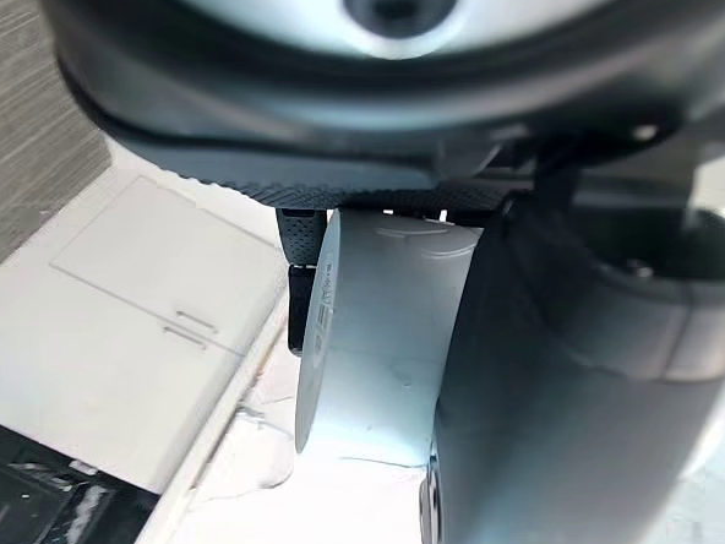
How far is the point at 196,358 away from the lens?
1.116 metres

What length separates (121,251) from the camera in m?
1.181

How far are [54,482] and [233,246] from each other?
80.2cm

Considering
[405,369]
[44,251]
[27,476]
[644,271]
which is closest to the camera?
[644,271]

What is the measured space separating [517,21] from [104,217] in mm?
1455

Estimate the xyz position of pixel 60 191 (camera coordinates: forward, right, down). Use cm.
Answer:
(126.9, -102.5, -27.1)

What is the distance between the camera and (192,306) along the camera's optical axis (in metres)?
1.179

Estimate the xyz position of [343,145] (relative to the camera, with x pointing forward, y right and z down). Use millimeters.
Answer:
(50, -2, -17)

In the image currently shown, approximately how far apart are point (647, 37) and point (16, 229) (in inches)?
62.52

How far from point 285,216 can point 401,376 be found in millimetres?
76

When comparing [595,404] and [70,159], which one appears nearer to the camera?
[595,404]

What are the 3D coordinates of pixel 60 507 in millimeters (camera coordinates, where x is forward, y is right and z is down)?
(874, -739, 577)

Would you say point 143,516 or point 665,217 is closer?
point 665,217

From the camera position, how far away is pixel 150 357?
1.079 metres

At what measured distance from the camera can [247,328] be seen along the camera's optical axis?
117.3cm

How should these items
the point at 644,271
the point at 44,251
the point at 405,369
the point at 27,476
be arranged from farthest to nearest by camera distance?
the point at 44,251
the point at 27,476
the point at 405,369
the point at 644,271

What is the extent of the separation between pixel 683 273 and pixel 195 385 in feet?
3.995

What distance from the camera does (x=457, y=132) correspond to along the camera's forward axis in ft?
0.154

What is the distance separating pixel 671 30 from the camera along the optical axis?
3.6 centimetres

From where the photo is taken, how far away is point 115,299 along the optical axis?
3.657 feet

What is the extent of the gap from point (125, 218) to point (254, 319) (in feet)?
1.776

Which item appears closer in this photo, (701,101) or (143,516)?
(701,101)

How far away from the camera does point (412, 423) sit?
7.5 centimetres
